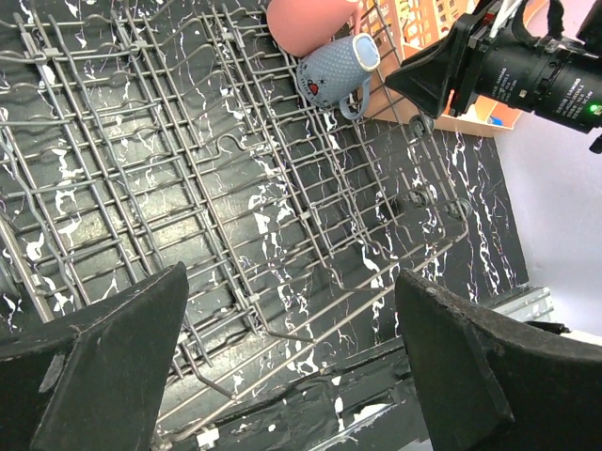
### How far in front of the tool tip does the dish rack at pixel column 162, row 143 sit along the gripper's pointing direction, ignoring sideways offset (cm)?
23 centimeters

### need to line the fingers up with the dish rack at pixel column 162, row 143, which way, left or right?
left

